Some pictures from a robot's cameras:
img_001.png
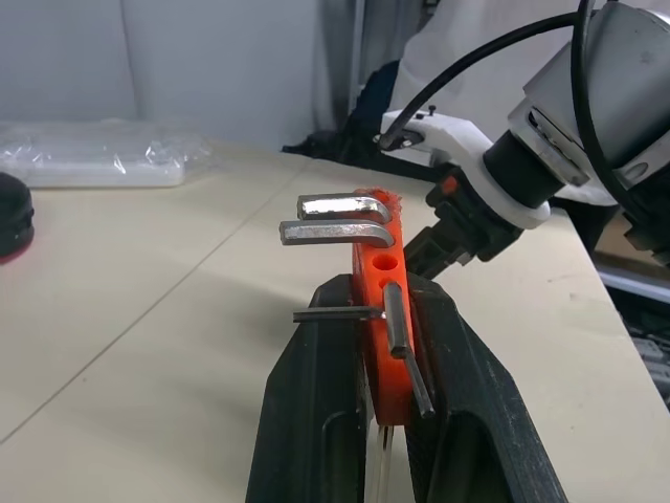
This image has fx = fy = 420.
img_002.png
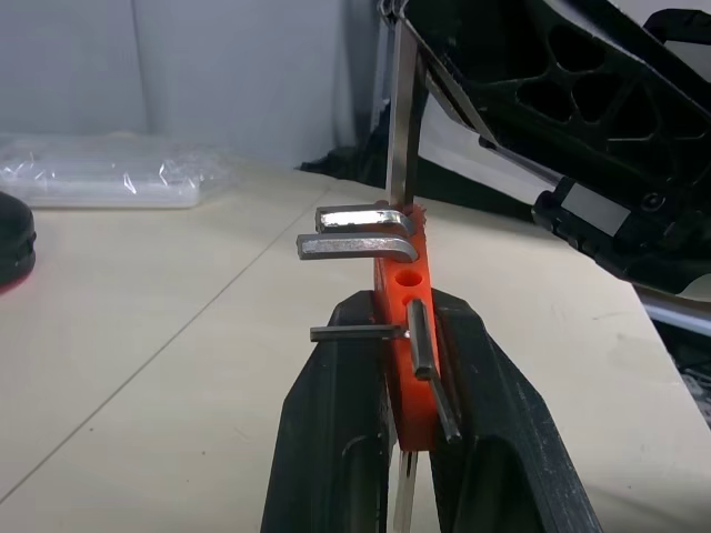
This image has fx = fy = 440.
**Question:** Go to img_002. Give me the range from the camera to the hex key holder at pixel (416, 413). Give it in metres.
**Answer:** 0.067

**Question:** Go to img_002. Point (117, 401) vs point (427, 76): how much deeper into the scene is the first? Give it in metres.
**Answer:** 0.189

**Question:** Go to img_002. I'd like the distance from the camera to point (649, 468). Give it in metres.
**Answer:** 0.267

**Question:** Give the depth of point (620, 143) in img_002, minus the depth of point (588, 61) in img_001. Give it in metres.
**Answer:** -0.089

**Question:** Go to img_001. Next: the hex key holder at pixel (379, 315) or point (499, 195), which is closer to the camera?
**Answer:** hex key holder at pixel (379, 315)

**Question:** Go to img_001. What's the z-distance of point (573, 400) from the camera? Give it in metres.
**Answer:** 0.287

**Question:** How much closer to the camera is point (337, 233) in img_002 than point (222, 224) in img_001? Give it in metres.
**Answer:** 0.375

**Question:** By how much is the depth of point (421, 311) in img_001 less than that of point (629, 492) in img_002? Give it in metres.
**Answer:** 0.175

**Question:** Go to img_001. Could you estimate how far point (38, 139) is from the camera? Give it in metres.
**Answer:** 0.493

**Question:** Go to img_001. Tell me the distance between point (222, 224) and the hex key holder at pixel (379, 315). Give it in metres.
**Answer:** 0.406

